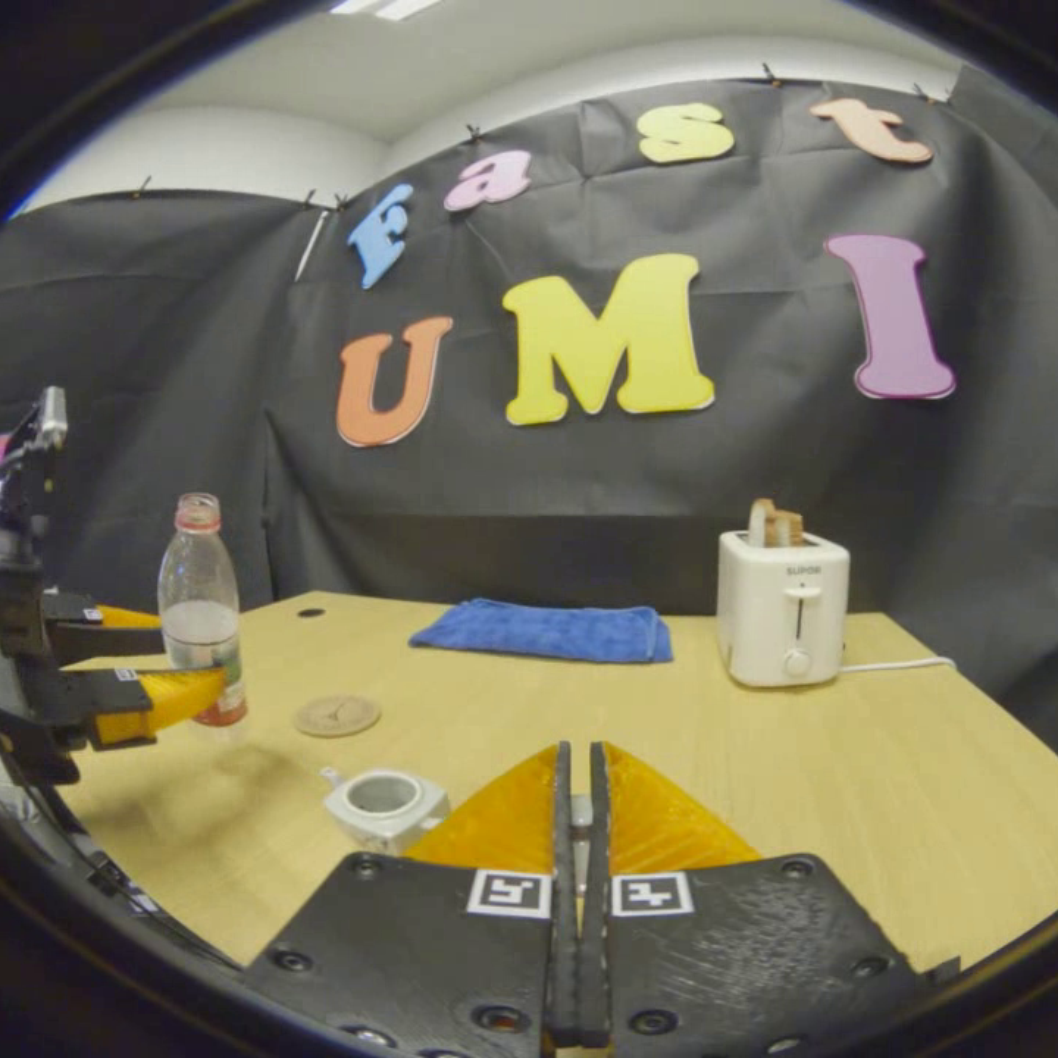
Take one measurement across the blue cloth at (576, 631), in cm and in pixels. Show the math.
Actual size ≈ 35.4 cm
Opposite edges: (431, 625), (669, 636)
Apparent size = √((669 − 431)² + (636 − 625)²) = 238 px
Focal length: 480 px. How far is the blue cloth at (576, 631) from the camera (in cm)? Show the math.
Distance from the camera = focal length × actual size ÷ apparent size = 480 × 35.4 ÷ 238 = 71.4 cm
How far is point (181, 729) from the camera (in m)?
0.352
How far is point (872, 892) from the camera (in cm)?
17.6
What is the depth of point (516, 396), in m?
0.814
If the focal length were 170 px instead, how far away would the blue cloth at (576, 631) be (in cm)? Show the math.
Distance from the camera = focal length × actual size ÷ apparent size = 170 × 35.4 ÷ 238 = 25.3 cm
